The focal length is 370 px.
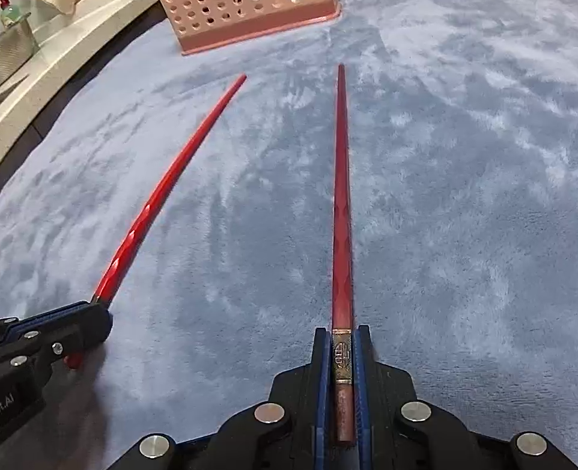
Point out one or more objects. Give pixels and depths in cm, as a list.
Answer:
- darker red chopstick [341, 204]: 16.8 cm

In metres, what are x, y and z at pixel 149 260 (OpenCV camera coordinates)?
(-0.074, 0.013, 0.188)

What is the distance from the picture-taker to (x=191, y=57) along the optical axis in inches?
14.44

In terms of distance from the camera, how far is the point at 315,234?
0.17m

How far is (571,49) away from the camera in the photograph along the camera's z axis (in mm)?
200

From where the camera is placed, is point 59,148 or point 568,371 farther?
point 59,148

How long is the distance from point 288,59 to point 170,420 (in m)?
0.27

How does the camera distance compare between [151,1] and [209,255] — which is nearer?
[209,255]

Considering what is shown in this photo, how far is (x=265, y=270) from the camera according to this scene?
163 millimetres

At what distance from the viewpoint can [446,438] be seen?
0.06 m

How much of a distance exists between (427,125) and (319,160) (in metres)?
0.06

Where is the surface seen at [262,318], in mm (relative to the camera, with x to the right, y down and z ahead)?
(-11, 34, 149)

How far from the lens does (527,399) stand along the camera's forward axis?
95mm

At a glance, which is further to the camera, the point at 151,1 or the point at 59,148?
the point at 151,1

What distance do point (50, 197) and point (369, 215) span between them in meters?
0.26

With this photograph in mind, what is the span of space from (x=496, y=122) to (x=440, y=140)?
0.04 meters

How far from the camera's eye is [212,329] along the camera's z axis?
0.15 meters

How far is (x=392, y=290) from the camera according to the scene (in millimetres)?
138
